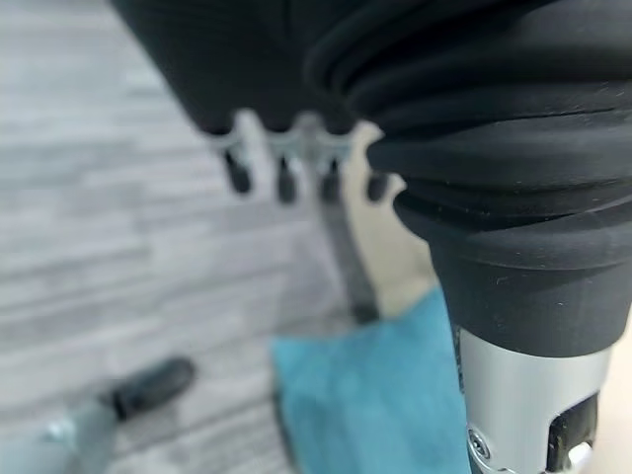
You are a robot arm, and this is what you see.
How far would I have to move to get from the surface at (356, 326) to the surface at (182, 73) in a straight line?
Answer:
64.3 centimetres
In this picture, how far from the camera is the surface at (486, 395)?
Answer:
10.4 centimetres
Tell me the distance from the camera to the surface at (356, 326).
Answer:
68.2 centimetres
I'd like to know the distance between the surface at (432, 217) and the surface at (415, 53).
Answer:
3.7 centimetres
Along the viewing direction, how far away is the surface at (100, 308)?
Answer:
56.8 centimetres
